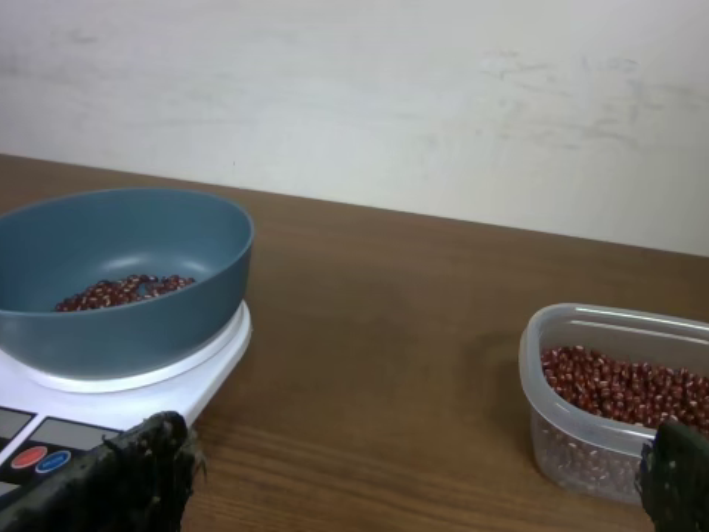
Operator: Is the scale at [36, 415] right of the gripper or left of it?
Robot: left
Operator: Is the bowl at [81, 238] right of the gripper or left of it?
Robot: left
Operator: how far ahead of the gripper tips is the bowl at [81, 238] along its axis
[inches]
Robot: roughly 10.1 inches
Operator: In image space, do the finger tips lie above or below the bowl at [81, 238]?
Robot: below
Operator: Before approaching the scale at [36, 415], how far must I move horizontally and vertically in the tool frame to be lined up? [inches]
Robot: left by 9.0 inches and down by 4.9 inches
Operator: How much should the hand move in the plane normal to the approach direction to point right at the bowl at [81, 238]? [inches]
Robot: left by 10.1 inches and down by 2.3 inches
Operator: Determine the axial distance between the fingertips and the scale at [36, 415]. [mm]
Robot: roughly 142 millimeters
